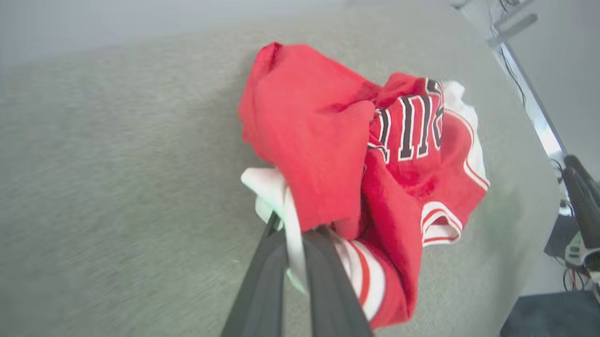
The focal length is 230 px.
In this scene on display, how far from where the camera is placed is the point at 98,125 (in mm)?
177

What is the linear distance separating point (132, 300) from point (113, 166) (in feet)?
0.32

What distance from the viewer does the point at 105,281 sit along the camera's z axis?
15.2 cm

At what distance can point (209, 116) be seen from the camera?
0.686 ft

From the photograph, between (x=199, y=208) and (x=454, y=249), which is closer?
(x=199, y=208)

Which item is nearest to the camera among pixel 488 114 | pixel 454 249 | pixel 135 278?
pixel 135 278

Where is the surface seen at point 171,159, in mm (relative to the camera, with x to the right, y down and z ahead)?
(-104, -2, 189)

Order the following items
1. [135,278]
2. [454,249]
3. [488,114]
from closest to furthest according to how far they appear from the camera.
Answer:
[135,278] → [454,249] → [488,114]

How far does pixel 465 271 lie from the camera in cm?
27.8

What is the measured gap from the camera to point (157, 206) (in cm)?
17.5

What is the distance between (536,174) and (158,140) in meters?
0.61

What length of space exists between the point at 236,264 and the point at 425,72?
0.35 m

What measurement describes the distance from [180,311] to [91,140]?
0.478 ft

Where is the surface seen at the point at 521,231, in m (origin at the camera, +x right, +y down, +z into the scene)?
(0.353, 0.109, 0.349)

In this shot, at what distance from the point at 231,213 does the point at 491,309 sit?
352 mm

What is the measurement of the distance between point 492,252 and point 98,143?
1.531 ft

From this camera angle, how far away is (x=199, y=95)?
0.693ft

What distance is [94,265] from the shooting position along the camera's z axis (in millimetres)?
152

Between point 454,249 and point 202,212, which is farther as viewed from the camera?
point 454,249

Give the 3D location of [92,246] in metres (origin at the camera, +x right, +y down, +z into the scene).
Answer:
(-0.143, 0.059, 0.155)

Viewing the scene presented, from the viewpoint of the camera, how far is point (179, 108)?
0.20m

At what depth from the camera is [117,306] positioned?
0.15 m

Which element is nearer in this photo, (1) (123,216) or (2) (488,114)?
(1) (123,216)
